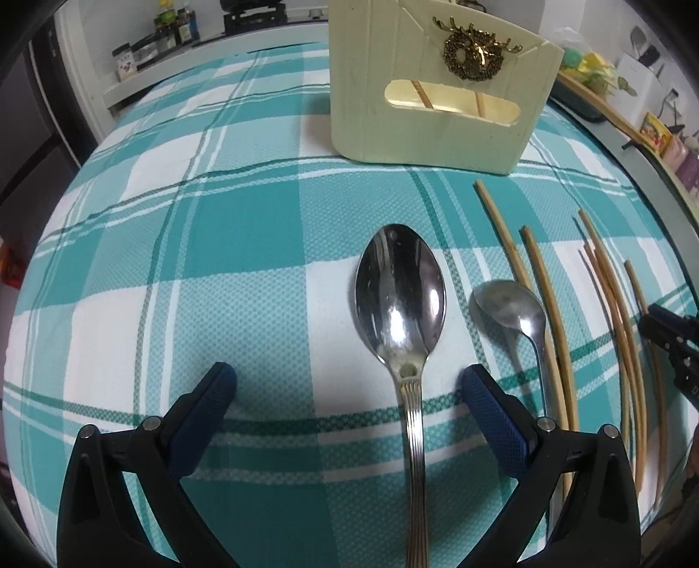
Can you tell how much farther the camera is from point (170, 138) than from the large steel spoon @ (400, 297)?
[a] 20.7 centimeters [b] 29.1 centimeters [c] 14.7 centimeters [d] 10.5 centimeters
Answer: [d]
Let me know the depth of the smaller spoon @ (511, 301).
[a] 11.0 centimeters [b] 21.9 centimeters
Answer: [a]
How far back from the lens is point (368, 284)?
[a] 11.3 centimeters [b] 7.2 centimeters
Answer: [a]
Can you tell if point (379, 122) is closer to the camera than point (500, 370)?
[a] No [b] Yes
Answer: [a]
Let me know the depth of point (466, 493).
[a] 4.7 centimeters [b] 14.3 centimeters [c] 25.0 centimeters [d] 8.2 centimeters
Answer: [d]
